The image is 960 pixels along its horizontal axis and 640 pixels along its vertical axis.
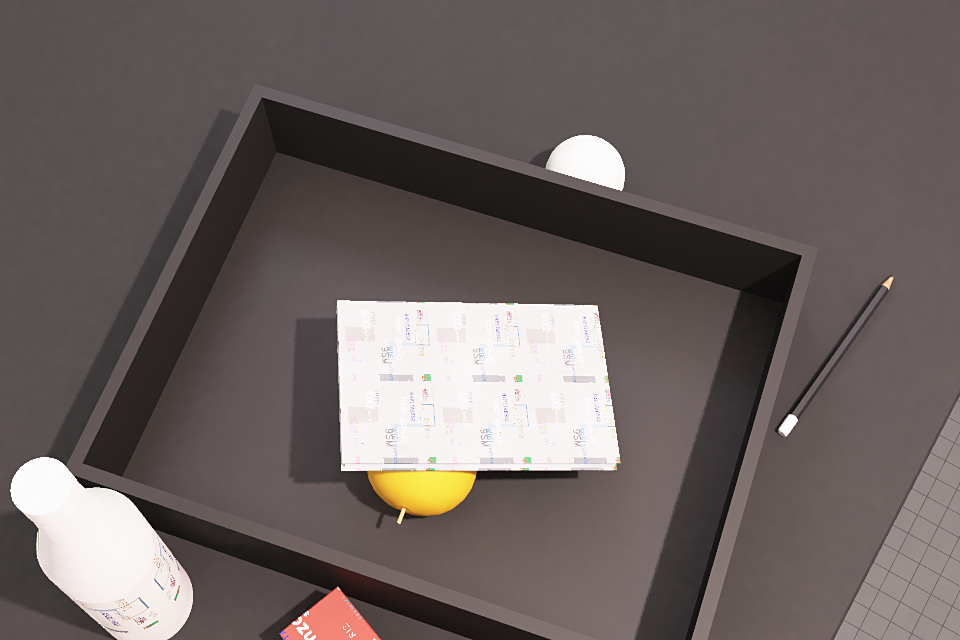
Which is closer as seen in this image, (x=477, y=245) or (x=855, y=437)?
(x=855, y=437)

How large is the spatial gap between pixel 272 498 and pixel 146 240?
0.221 m

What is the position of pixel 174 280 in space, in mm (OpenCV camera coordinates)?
(-200, -26, 937)

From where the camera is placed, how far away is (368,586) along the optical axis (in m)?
0.871

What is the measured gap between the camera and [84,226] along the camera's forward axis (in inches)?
40.80

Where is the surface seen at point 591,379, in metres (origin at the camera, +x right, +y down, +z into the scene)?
(0.071, 0.038, 0.915)

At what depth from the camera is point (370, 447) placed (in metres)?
0.864

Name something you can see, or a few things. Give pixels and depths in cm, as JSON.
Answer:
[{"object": "book", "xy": [473, 387], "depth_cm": 89.8}]

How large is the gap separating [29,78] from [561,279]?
1.437ft

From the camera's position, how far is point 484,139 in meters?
1.062

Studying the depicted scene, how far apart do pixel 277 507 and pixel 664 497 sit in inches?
10.02

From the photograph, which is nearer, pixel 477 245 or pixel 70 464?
pixel 70 464

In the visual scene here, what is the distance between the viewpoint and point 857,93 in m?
1.074

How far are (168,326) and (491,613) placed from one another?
0.294 metres

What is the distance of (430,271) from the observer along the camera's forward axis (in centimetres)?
101.3

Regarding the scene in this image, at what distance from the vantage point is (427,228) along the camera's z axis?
1.028m

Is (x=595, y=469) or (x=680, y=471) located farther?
(x=680, y=471)

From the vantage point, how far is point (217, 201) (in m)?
0.970
